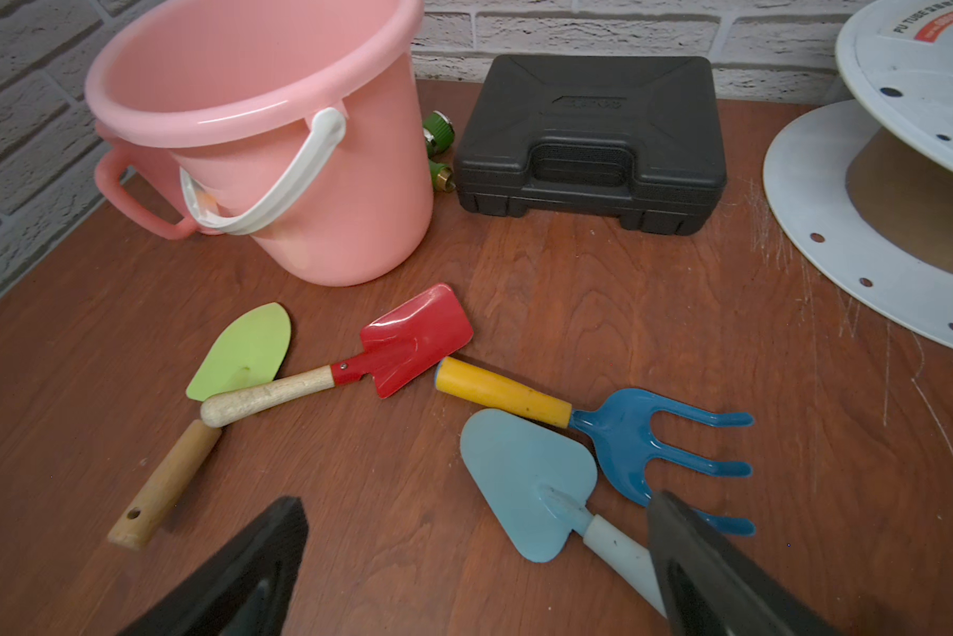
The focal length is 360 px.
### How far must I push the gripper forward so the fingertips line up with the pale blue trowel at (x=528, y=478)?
10.8 centimetres

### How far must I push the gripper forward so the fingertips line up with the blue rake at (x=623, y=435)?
12.3 centimetres

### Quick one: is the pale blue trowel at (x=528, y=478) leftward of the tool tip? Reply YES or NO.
NO

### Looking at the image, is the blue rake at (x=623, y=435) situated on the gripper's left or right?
right

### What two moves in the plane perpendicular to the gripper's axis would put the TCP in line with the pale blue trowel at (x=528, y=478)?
3.2 centimetres right, then 11.3 centimetres down

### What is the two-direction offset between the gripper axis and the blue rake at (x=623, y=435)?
9.8 centimetres right, then 9.1 centimetres down

